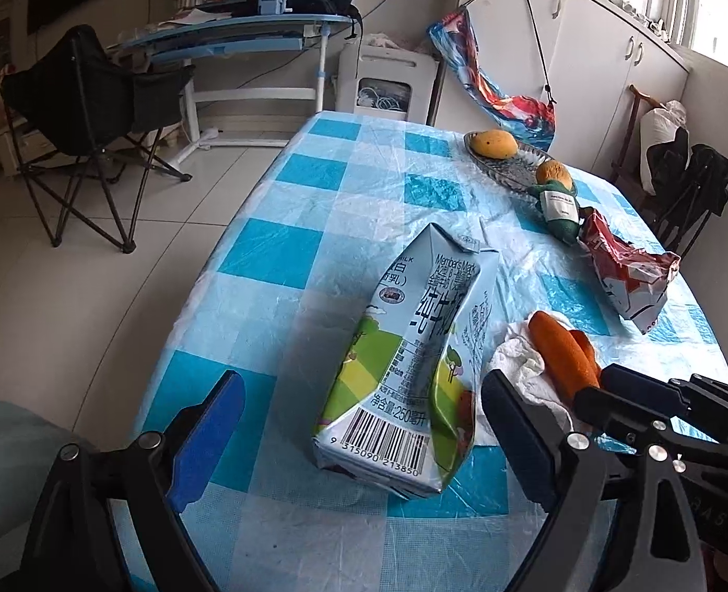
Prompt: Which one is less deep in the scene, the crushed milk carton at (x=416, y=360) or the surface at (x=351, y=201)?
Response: The crushed milk carton at (x=416, y=360)

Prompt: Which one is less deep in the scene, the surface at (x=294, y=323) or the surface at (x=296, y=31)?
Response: The surface at (x=294, y=323)

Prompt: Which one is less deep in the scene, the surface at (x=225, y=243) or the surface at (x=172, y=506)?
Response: The surface at (x=172, y=506)

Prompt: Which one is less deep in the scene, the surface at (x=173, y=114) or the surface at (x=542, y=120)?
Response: The surface at (x=173, y=114)

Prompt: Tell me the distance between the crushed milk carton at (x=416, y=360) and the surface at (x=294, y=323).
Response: 74 millimetres

